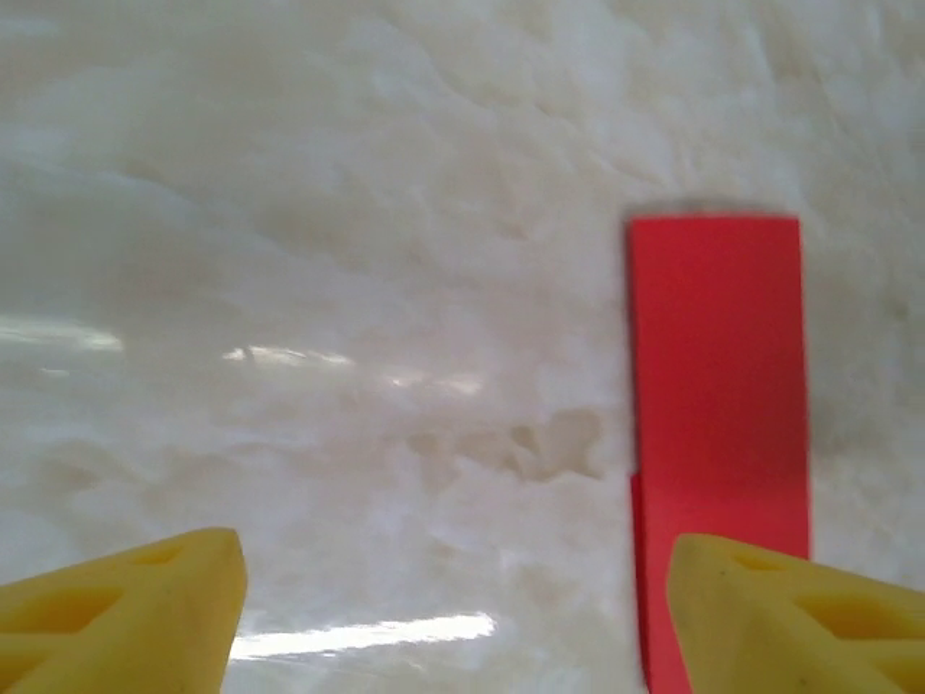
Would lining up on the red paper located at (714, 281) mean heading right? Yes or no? yes
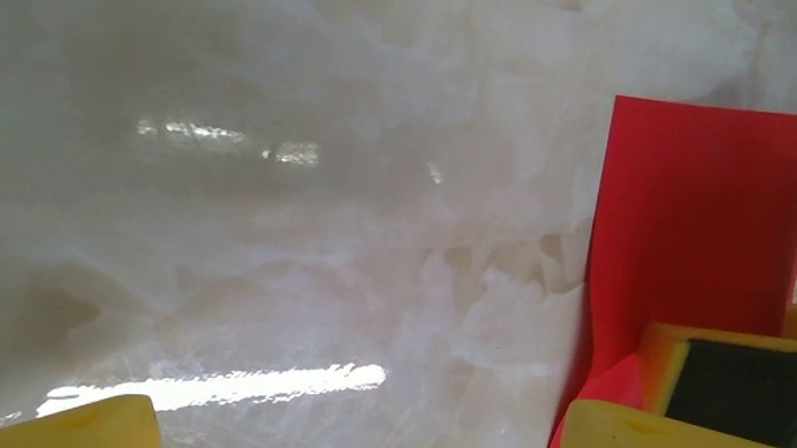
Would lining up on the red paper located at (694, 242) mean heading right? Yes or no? yes
